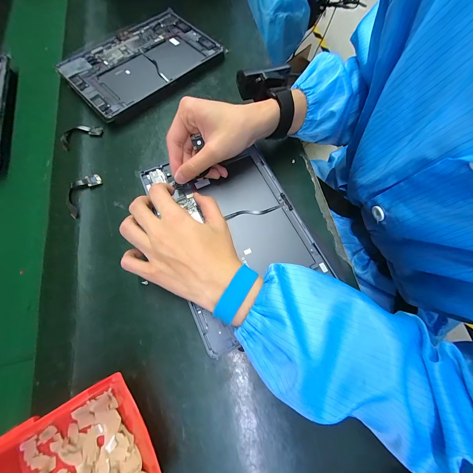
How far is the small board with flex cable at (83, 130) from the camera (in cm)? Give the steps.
Edge pixels: (61, 145), (103, 127)
True size ≈ 7.3 cm
Apparent size = √((103 - 61)² + (145 - 127)²) = 46 px
Focal length ≈ 230 px
Distance from the camera = focal length · true size / apparent size = 230 · 7.3 / 46 = 36.5 cm
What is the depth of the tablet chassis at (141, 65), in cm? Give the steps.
Edge pixels: (83, 101), (197, 28)
True size ≈ 25.1 cm
Apparent size = √((197 - 83)² + (101 - 28)²) = 135 px
Distance from the camera = focal length · true size / apparent size = 230 · 25.1 / 135 = 42.8 cm
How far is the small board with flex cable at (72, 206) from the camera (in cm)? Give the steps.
Edge pixels: (98, 175), (70, 214)
True size ≈ 7.2 cm
Apparent size = √((98 - 70)² + (214 - 175)²) = 48 px
Distance from the camera = focal length · true size / apparent size = 230 · 7.2 / 48 = 34.5 cm
